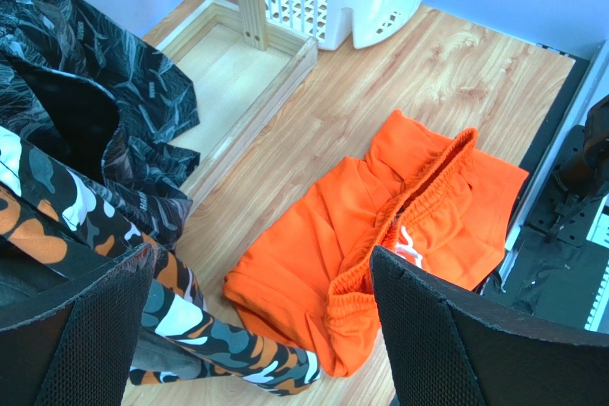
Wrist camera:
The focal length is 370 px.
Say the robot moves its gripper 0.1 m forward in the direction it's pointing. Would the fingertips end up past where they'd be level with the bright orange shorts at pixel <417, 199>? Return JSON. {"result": false}
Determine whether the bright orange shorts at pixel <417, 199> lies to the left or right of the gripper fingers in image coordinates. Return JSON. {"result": "right"}
